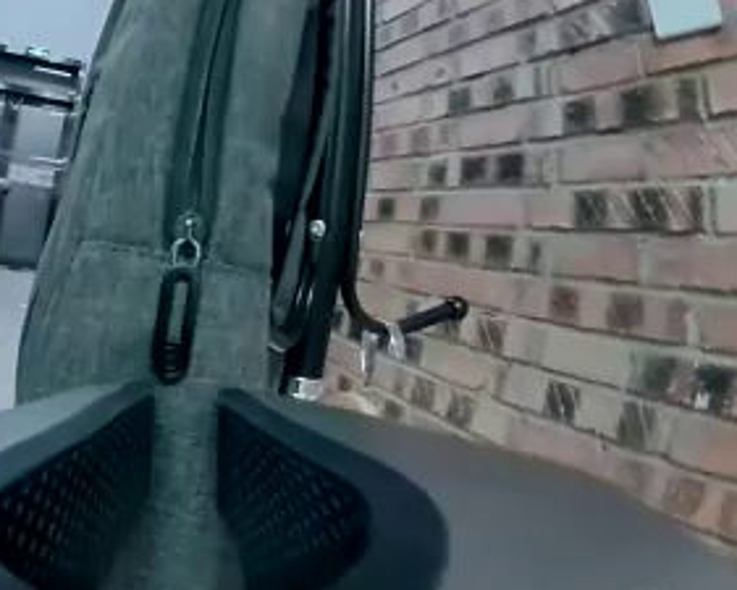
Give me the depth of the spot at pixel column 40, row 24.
2.84 m.
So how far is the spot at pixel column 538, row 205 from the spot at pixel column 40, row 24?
5.49 m.
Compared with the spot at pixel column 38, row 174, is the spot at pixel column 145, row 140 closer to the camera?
Yep.
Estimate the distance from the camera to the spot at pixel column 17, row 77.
2.90 m.
